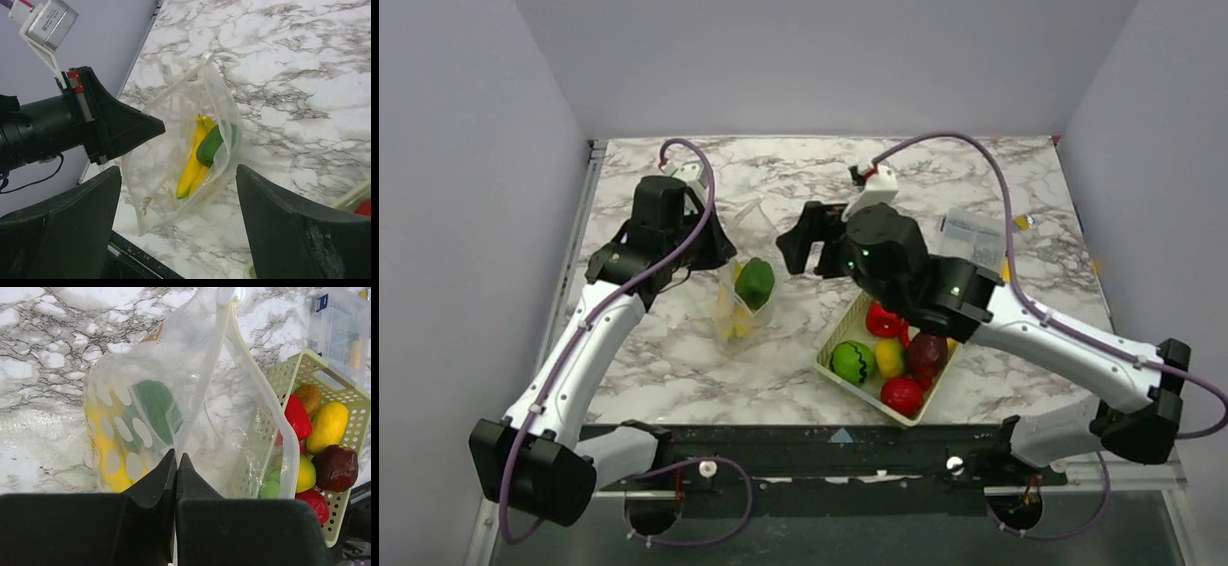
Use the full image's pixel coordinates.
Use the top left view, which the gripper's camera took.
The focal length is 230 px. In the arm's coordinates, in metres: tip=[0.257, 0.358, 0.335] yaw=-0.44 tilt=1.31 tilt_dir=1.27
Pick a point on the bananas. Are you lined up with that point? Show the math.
Bananas: pixel (190, 166)
Going straight down, the gripper lands at: (262, 212)
Offset right in the image ~ -0.122 m
Offset up in the image ~ 0.093 m
Image right, in the arm's axes = (cos(yaw), sin(yaw)) = (cos(-0.44), sin(-0.44)) = (0.905, -0.426)
Image up, in the arm's axes = (-sin(yaw), cos(yaw)) = (0.426, 0.905)
Move = offset right * image right + offset up * image up = -0.122 * (0.905, -0.426) + 0.093 * (0.426, 0.905) = (-0.071, 0.136) m
Target = tip + move = (0.257, 0.358) + (-0.071, 0.136) = (0.186, 0.494) m
Length of the move = sqrt((-0.071)**2 + 0.136**2) = 0.153 m
Lined up (within 0.02 m)? 0.153 >= 0.02, so no
